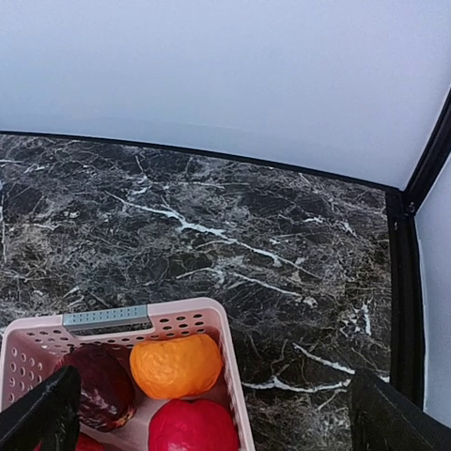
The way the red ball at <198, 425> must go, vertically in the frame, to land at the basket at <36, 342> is up.
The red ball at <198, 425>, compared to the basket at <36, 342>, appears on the right side in the image.
